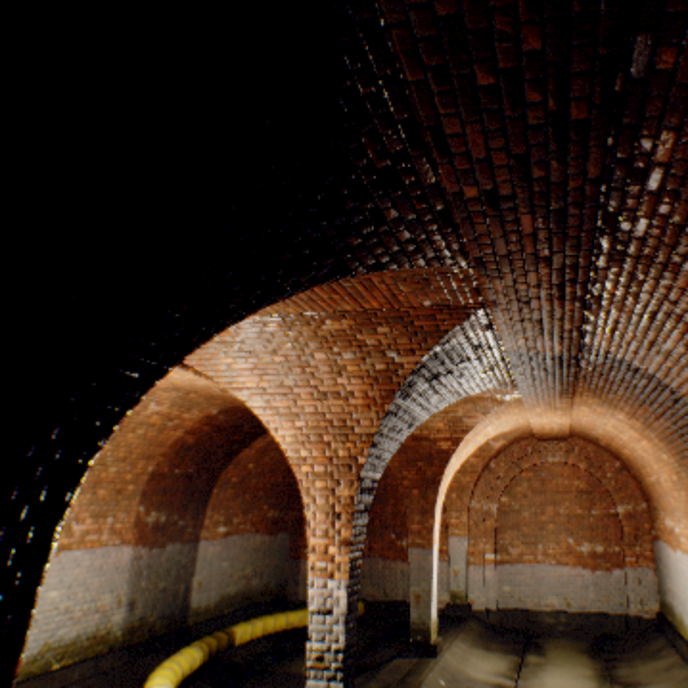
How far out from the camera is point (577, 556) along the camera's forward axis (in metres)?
15.3

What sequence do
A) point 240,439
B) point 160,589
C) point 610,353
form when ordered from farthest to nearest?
point 240,439 > point 160,589 > point 610,353

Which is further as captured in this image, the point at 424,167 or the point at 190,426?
the point at 190,426

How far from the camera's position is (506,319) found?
215 inches

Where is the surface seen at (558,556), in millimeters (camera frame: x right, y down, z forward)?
(5585, 5433, 15481)

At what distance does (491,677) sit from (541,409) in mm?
4883

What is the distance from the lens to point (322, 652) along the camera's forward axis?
698cm

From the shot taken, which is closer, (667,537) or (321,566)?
(321,566)

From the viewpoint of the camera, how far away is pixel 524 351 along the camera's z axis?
661cm

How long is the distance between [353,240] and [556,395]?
6.57 meters

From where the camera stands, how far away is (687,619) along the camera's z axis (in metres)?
11.0

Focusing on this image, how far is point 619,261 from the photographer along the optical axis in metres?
4.20

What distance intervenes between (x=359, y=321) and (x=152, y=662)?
8.64 meters

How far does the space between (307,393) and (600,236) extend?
3.93 m

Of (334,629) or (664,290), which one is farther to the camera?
(334,629)

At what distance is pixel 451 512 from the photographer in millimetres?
15953

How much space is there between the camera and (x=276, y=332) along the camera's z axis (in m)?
6.37

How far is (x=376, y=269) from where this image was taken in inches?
164

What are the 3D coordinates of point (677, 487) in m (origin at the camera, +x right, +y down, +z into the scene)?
(5.80, 2.47, 10.13)

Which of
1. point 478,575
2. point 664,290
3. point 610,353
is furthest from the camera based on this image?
point 478,575

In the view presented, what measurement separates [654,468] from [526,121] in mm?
10699

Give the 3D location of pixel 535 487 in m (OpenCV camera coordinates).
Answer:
(5.18, 3.80, 16.05)

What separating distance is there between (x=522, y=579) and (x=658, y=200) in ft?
47.5
